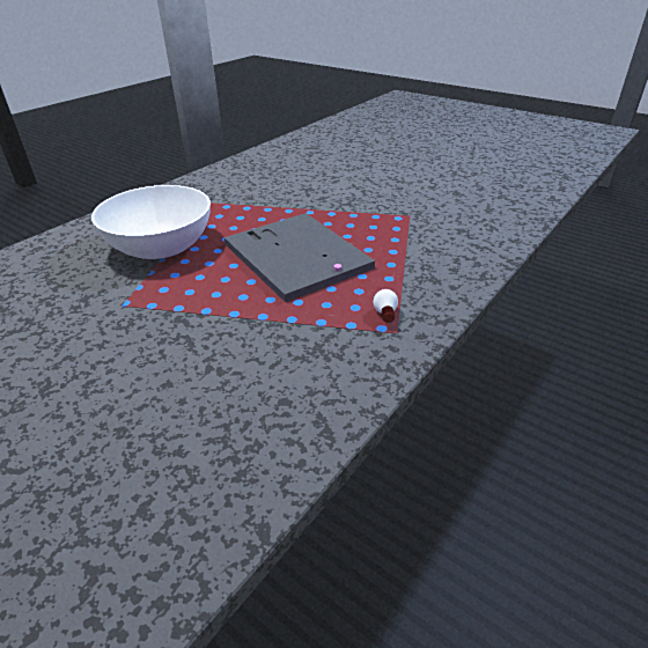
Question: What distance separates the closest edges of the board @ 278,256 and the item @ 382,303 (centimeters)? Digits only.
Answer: 8.1

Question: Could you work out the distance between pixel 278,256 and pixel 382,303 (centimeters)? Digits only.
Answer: 21.0

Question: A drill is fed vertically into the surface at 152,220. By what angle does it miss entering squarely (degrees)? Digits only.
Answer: 45

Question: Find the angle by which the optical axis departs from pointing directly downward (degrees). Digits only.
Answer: 52

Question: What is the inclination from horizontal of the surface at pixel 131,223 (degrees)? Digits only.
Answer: 49

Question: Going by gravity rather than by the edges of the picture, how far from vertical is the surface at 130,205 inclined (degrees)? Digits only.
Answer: 21

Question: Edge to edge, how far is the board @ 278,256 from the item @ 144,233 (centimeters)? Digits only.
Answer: 3.5

